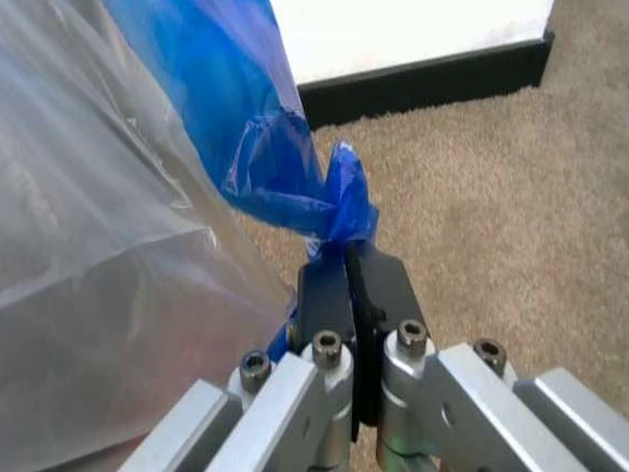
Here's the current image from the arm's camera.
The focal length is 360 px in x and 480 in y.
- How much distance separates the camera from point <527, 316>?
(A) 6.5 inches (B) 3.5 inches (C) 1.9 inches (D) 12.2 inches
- (D) 12.2 inches
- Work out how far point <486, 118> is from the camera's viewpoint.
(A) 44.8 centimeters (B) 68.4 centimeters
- (A) 44.8 centimeters
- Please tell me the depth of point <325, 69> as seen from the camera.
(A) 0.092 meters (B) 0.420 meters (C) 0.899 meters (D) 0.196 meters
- (B) 0.420 meters
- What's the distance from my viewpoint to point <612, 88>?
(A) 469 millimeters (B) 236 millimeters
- (A) 469 millimeters
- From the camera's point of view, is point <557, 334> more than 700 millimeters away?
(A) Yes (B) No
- (B) No
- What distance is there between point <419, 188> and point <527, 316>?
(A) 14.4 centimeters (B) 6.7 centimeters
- (A) 14.4 centimeters
